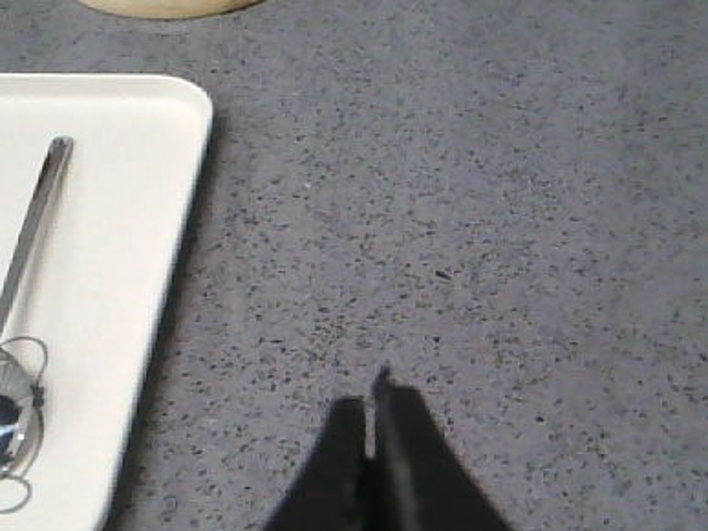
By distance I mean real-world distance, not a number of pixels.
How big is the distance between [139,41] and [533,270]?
26.1 cm

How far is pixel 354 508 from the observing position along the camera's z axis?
0.09 meters

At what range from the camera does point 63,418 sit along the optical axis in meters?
0.31

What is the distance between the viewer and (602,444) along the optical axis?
302 mm

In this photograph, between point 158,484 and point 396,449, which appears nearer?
point 396,449

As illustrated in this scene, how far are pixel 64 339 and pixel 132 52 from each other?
0.659 ft

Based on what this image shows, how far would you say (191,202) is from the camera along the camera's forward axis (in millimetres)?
394

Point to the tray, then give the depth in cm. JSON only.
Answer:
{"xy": [138, 346], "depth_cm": 32.1}

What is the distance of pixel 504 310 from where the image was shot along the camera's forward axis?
1.131ft

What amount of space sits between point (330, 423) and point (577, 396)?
22.6cm

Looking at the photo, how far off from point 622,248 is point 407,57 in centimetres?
16.9

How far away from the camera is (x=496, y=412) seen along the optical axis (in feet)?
1.02

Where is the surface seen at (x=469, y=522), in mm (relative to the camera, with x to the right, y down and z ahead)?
(10, 23, 83)

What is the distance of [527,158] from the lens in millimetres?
411

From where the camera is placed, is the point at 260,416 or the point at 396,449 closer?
the point at 396,449

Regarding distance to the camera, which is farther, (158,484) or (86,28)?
(86,28)

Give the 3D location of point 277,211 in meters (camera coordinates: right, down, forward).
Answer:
(-0.033, -0.023, 0.388)

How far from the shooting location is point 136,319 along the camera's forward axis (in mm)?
345
